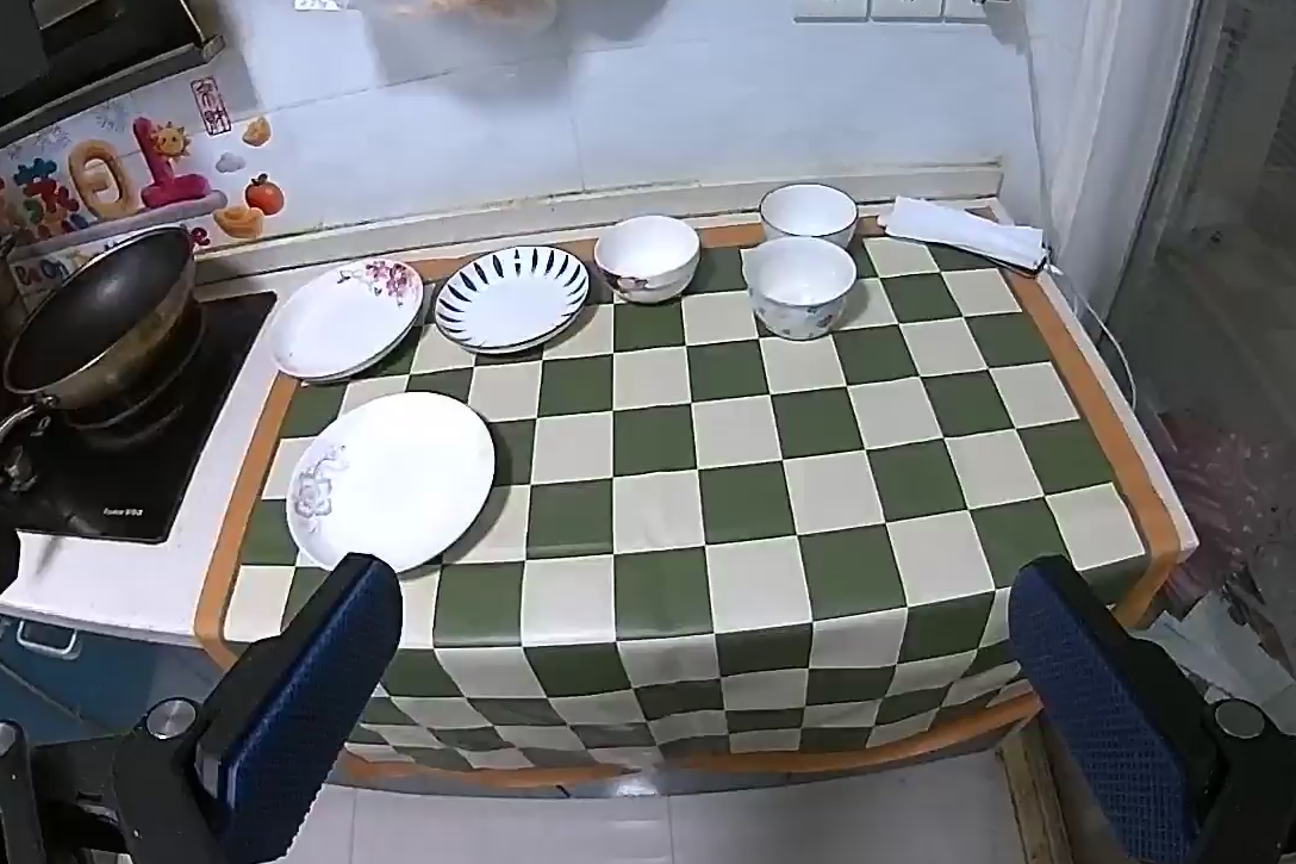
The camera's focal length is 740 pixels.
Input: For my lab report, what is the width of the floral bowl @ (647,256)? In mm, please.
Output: 112 millimetres or so.
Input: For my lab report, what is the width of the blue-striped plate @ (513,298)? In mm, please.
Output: 177 millimetres or so.
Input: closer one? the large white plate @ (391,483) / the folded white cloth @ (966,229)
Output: The large white plate is the nearer one.
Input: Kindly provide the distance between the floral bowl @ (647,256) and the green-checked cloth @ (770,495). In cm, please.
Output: It comes to 31.3 centimetres.
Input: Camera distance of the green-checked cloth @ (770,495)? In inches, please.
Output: 24.1 inches from the camera.
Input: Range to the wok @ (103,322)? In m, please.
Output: The camera is 0.730 metres from the wok @ (103,322).
